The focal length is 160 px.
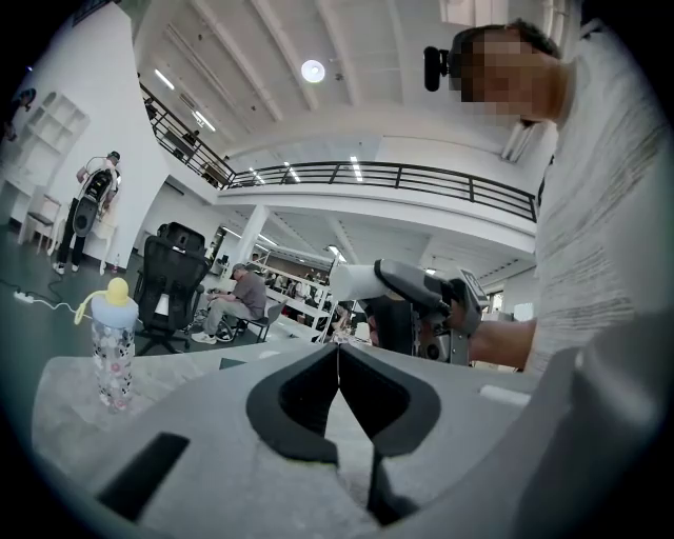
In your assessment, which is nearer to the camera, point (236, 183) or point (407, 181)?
point (407, 181)

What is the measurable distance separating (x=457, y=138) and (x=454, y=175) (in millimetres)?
1335

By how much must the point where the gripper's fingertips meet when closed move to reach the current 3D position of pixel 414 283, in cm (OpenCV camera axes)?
(7.3, -3.5, 4.7)

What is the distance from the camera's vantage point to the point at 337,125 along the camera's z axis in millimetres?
3539

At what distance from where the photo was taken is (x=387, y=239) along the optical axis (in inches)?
145.18

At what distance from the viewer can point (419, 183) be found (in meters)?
2.489

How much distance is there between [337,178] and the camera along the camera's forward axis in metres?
3.078

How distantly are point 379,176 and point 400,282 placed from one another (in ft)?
10.753

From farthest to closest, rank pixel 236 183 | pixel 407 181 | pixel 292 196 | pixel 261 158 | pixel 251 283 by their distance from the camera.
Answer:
1. pixel 261 158
2. pixel 236 183
3. pixel 292 196
4. pixel 407 181
5. pixel 251 283

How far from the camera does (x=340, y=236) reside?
393.4cm

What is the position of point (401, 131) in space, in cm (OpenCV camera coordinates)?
(154.0, -324.6, 298.0)

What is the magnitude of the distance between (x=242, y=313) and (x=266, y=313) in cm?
31.9

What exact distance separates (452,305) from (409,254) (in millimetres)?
4189

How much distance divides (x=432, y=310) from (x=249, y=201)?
428.4 centimetres

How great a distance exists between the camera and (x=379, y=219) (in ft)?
7.881

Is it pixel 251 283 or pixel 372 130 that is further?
pixel 372 130

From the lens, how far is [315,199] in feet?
9.110

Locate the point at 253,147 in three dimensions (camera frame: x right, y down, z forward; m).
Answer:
(-3.000, -4.218, 4.503)

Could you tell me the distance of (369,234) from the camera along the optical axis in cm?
373.1

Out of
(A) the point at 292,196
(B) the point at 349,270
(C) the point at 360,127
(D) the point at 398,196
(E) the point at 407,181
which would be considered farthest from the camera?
(C) the point at 360,127

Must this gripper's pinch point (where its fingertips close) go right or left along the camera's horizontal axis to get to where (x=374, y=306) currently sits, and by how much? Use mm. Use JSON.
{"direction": "right", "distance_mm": 39}

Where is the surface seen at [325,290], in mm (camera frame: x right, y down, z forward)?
(-173, 359, 2343)

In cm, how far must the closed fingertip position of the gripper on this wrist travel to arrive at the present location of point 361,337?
290.0

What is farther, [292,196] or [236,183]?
[236,183]

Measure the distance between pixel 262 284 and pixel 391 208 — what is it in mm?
2126

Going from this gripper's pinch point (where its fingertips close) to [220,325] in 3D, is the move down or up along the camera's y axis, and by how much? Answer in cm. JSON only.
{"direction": "down", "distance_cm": 80.1}

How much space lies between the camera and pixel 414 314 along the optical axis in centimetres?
18.9
